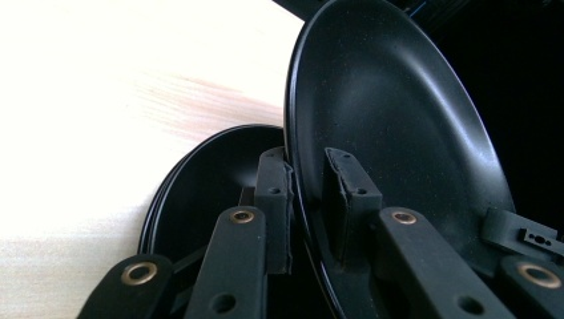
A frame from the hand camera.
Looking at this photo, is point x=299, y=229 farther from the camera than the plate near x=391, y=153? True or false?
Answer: False
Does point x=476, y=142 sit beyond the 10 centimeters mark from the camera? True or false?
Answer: True
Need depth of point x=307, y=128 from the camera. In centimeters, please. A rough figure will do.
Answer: 14 centimeters
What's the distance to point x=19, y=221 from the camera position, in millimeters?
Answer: 139 millimeters
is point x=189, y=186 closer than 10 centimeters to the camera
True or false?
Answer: False
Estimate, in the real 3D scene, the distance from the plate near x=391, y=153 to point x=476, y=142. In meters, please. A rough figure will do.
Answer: 0.09 meters
